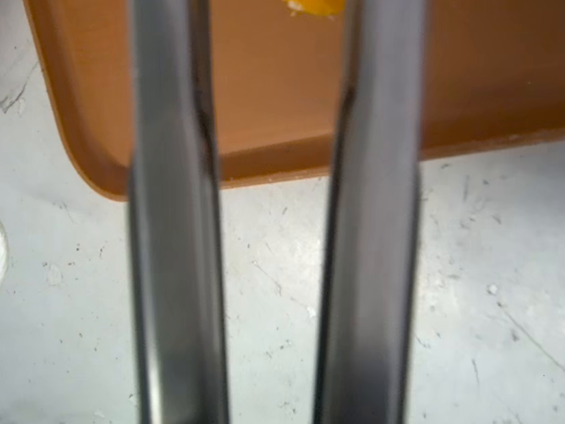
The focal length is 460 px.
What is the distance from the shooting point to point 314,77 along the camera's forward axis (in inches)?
5.79

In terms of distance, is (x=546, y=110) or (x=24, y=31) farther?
(x=24, y=31)

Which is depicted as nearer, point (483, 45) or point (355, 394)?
point (355, 394)

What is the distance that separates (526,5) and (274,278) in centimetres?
12.3

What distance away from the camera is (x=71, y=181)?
24.2 cm

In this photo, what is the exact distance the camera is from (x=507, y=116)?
0.402 ft

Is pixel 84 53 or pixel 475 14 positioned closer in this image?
pixel 475 14

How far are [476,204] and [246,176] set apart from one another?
0.244ft

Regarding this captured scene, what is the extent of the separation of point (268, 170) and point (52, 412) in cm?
26.0

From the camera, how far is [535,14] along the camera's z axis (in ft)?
0.364

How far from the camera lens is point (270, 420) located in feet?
0.699

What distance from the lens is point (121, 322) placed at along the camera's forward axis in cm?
25.3

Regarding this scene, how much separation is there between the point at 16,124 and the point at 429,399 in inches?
9.52

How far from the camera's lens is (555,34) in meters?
0.111

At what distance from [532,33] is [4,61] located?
257 mm

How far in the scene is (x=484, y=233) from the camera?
14.0cm

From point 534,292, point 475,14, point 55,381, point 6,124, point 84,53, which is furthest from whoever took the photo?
point 55,381

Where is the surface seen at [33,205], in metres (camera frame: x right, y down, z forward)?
(-0.146, -0.005, 0.268)

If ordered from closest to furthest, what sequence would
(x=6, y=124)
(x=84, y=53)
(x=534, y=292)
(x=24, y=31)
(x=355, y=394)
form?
(x=355, y=394) < (x=534, y=292) < (x=84, y=53) < (x=24, y=31) < (x=6, y=124)

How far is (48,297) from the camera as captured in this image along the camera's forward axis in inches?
11.35

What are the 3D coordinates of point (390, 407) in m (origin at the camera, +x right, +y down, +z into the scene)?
(0.013, 0.021, 0.062)

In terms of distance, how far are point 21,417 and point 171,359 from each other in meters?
0.364

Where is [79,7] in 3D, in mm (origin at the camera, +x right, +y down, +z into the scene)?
(-91, -85, 192)
